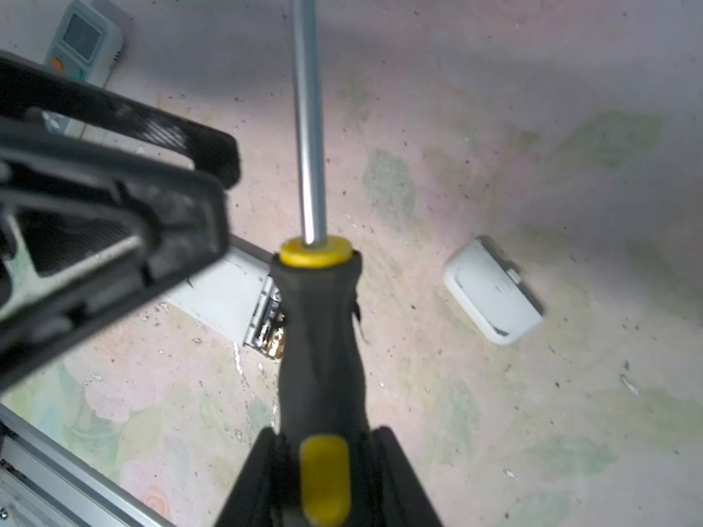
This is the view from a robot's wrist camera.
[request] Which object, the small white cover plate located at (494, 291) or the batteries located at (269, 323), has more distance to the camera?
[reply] The batteries
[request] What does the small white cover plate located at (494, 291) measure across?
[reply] 35 mm
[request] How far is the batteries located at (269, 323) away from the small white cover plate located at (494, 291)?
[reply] 140 mm
